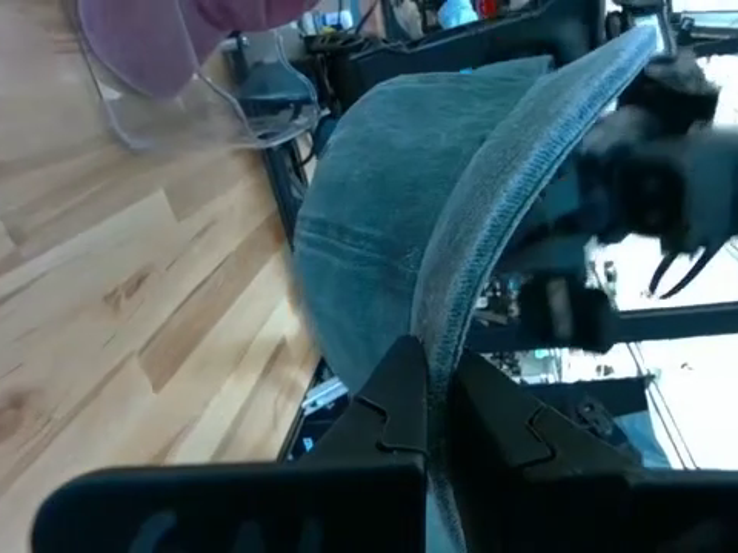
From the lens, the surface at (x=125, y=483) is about 3.5 centimeters away.
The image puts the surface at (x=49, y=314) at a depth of 31.3 centimeters.
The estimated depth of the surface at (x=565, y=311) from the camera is 31.0 centimeters.
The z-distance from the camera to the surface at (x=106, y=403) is 34.8 centimeters.
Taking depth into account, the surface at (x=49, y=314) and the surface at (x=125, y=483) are 33.0 centimeters apart.
